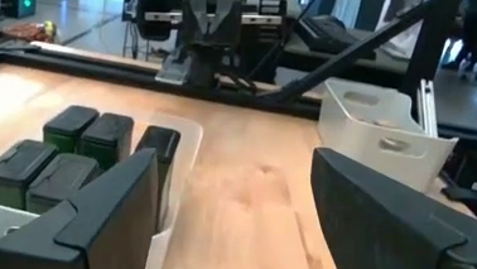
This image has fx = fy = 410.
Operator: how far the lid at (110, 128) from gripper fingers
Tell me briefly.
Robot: Distance is 0.258 meters.
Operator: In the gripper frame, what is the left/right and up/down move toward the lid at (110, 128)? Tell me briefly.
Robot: Move the gripper 0.083 meters left and 0.087 meters down.
